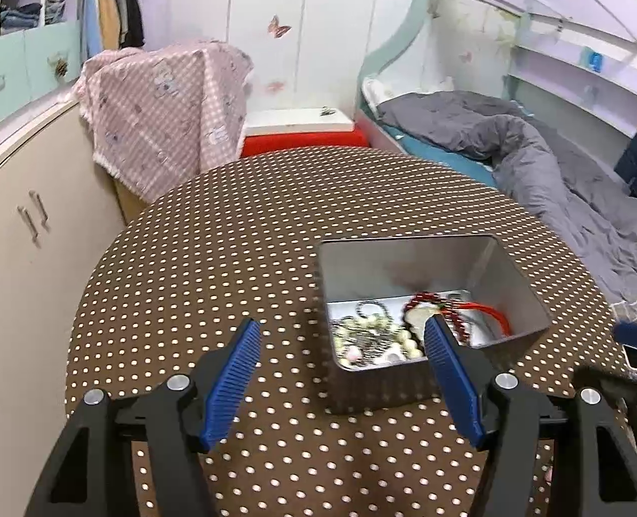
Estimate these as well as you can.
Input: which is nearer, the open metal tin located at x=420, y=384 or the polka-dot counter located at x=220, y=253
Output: The open metal tin
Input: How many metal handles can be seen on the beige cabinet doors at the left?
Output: There are two handles on the cabinet doors.
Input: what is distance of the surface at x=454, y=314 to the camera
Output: 22.9 cm
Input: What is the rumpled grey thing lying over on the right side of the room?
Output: It is a grey blanket or duvet lying on a bed.
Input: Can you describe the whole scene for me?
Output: A robot gripper with blue pads reaches over a round table covered in a brown cloth with white dots, where a metal tin holds beaded jewellery. Behind the table is a bedroom with an unmade bed, pale shelves, a beige cabinet and a pink patterned cloth draped over something.
